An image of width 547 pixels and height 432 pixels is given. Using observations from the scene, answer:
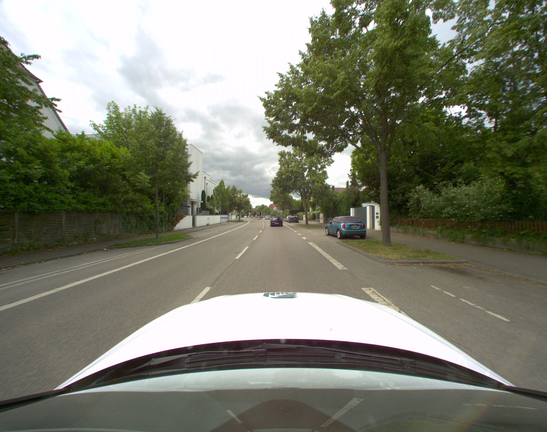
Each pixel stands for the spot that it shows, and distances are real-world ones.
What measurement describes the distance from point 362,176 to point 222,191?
4163 cm

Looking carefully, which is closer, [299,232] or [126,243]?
[126,243]

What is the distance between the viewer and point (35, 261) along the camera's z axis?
7.41 meters

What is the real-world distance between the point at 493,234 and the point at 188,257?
1205cm

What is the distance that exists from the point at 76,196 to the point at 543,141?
18181 millimetres

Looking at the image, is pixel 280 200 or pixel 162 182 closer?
pixel 162 182

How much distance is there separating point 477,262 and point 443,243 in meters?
3.90

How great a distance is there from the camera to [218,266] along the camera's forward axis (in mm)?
6359

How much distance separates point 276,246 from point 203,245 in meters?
4.07

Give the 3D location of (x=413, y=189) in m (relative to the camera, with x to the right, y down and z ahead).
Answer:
(8.90, -1.63, 13.34)

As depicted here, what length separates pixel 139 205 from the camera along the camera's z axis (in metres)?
15.0

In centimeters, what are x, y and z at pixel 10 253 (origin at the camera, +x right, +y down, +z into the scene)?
(-1042, 149, 799)

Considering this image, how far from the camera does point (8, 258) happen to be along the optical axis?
7424 mm

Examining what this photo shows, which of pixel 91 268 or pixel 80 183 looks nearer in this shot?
pixel 91 268

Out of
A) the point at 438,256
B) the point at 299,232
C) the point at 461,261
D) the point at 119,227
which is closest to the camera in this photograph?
the point at 461,261

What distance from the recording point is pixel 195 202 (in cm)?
3507

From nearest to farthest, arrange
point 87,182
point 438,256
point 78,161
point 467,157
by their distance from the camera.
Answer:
point 438,256 < point 467,157 < point 78,161 < point 87,182

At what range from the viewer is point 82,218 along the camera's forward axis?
1109cm

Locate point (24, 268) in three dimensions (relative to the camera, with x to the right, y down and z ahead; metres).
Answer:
(-8.31, 1.74, 6.72)

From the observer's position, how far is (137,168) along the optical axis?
470 inches

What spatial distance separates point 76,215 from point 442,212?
760 inches

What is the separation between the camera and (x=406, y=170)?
1444 centimetres

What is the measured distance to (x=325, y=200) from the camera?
87.6 ft
